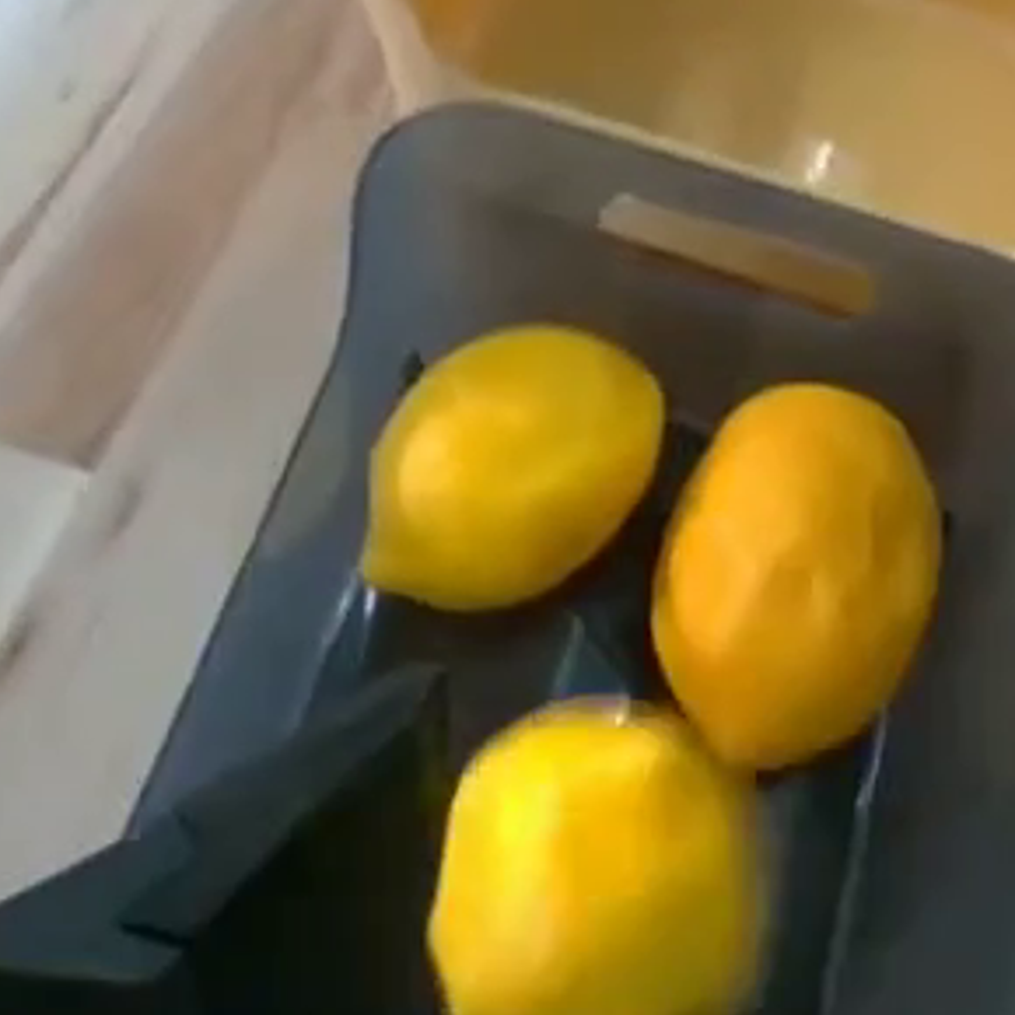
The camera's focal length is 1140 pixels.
How wide must the gripper open to fit around the yellow lemon at (516, 449)?
Answer:
2.0 inches
How far does the yellow lemon at (516, 449) lie from the point of view of this shot?
Answer:
8.6 inches
